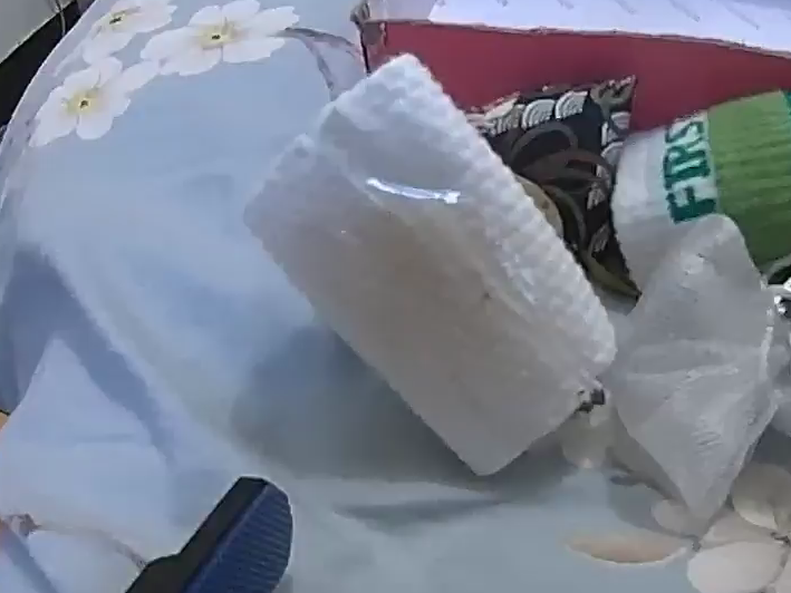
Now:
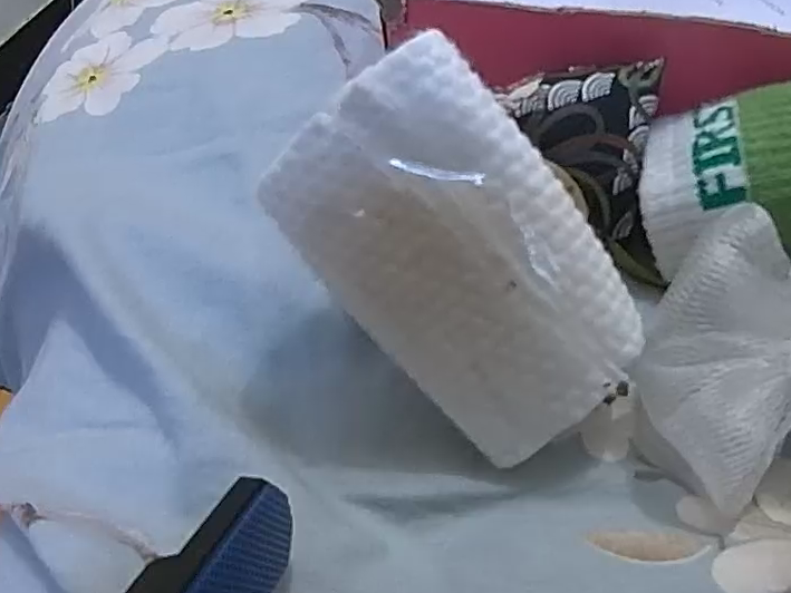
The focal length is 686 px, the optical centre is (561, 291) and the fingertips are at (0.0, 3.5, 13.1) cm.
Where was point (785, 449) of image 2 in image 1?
[758, 453]
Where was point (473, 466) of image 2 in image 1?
[455, 474]
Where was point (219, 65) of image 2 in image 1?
[207, 89]
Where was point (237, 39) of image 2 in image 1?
[224, 64]
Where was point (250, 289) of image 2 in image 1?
[239, 307]
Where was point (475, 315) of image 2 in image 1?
[453, 328]
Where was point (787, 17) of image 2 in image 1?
[761, 31]
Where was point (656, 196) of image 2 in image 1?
[629, 210]
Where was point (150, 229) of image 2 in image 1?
[142, 249]
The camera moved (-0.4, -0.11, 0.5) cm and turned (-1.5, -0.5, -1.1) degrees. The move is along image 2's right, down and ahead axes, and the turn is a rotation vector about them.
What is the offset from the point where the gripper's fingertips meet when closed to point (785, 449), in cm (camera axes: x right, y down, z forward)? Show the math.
Match in image 1: (758, 453)
Lens distortion: too large to triangulate
Depth: about 14.2 cm
Right of the camera: about 4.9 cm
Down from the camera: about 3.5 cm
Offset = (right, down, depth) - fingertips = (4.9, 3.5, 14.2) - (0.0, 3.5, 13.1) = (4.9, 0.0, 1.1) cm
Between the fingers? maybe
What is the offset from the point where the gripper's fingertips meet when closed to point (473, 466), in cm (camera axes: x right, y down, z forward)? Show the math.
Match in image 1: (455, 474)
Lens distortion: too large to triangulate
Depth: about 14.1 cm
Right of the camera = (x - centre x) * depth / focal length = (473 - 561) * 14.1 / 686 = -1.8 cm
Down from the camera = (y - centre y) * depth / focal length = (466 - 291) * 14.1 / 686 = 3.6 cm
Offset = (right, down, depth) - fingertips = (-1.8, 3.6, 14.1) - (0.0, 3.5, 13.1) = (-1.8, 0.1, 1.0) cm
Between the fingers? maybe
